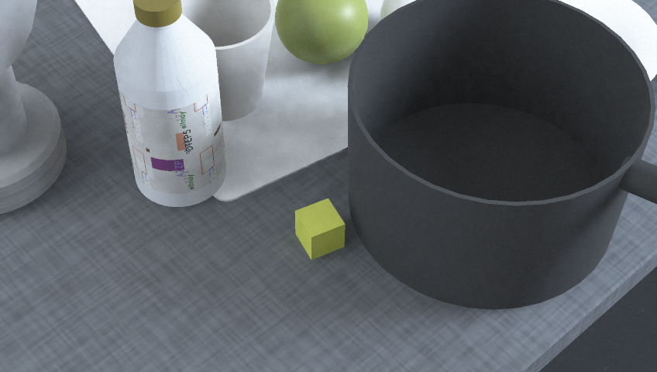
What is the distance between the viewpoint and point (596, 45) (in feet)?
2.596

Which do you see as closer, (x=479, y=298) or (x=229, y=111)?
(x=479, y=298)

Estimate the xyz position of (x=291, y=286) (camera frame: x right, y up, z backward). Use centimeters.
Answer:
(-2.5, -6.9, -77.7)

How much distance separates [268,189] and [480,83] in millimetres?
184

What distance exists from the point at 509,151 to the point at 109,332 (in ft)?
1.062

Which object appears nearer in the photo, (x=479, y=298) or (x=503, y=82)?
(x=479, y=298)

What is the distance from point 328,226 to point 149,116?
14.3cm

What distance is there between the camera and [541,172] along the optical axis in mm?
838

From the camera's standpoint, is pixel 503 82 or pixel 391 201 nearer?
pixel 391 201

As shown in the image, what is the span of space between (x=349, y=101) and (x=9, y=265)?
10.49 inches

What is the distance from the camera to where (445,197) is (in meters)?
0.683

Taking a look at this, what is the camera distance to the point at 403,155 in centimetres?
84.8

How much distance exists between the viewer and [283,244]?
800mm

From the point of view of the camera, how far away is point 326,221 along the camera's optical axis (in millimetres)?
781

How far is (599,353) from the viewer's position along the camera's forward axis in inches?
67.86

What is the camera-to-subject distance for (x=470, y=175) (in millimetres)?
835

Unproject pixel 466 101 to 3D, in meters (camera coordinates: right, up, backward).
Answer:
(0.108, 0.066, -0.882)
